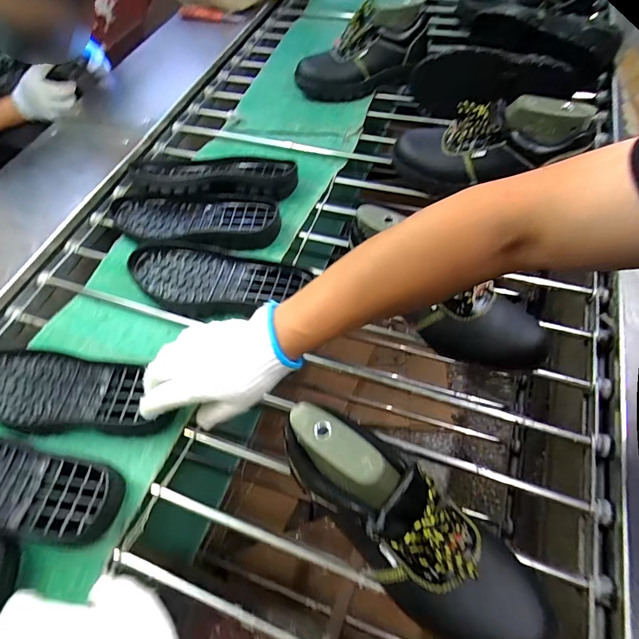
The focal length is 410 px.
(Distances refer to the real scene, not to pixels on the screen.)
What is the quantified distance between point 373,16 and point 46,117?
0.730 metres

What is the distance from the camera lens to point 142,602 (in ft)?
1.105

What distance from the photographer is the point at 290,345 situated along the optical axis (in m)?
0.389

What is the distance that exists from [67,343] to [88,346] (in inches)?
1.10

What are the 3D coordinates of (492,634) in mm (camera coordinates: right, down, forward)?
(139, 253, 332)

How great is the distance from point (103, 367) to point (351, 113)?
0.664 metres

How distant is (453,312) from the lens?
0.481m

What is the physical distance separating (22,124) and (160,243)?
2.196 feet

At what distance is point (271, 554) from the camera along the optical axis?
93.5 centimetres

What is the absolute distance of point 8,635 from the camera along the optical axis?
326 millimetres

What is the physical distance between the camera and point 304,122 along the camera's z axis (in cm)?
82.5

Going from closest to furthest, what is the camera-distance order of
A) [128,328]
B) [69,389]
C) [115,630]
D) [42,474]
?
1. [115,630]
2. [42,474]
3. [69,389]
4. [128,328]

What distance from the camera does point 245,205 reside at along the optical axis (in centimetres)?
66.7

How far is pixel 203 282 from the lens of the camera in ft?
1.996

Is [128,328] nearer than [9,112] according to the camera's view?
Yes

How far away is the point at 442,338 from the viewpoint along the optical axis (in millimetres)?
493

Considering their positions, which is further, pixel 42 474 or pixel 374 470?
pixel 42 474

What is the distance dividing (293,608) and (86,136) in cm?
91.8

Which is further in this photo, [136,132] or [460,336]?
[136,132]

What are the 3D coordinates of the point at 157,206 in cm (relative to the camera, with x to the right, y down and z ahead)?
(-28.3, -19.7, 71.8)

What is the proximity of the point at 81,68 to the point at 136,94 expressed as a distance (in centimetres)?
26.6

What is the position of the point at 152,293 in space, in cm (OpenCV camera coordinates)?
(-24.7, -3.8, 61.0)

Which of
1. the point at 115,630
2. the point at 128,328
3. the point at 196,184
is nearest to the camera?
the point at 115,630
